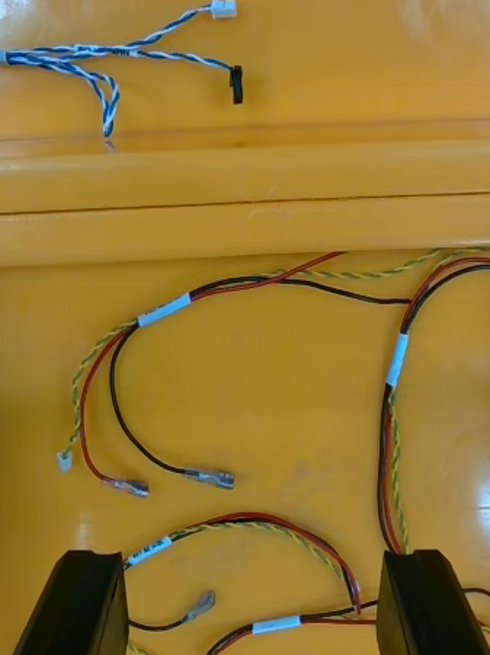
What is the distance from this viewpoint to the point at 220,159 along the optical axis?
15.6 centimetres

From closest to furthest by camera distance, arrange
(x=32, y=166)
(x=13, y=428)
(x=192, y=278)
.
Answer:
(x=32, y=166), (x=192, y=278), (x=13, y=428)

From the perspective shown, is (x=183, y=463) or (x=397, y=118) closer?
(x=397, y=118)

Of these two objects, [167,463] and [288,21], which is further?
[167,463]

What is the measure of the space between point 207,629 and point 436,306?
0.640 feet

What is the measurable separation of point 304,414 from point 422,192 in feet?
0.404

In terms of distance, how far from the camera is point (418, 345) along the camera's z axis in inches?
9.54

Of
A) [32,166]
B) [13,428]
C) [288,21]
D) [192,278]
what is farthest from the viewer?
[13,428]

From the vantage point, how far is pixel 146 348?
0.798 ft

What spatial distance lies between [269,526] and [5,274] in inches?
6.37

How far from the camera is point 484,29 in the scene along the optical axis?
0.200m

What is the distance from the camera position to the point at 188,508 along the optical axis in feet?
0.885

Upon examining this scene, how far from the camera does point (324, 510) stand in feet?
0.886

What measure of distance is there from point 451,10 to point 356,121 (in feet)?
0.167

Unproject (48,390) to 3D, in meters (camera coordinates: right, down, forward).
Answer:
(-0.084, 0.027, 0.250)

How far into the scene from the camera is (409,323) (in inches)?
9.28

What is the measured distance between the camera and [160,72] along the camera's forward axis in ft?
0.675

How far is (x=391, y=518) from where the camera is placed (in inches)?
10.69

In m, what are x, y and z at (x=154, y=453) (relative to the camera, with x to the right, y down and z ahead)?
(-0.040, 0.056, 0.260)

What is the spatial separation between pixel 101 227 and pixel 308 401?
0.417ft

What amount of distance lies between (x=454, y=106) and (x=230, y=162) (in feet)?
0.346

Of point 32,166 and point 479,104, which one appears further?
point 479,104

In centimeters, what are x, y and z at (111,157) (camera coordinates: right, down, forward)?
(-3.7, -4.7, 15.7)
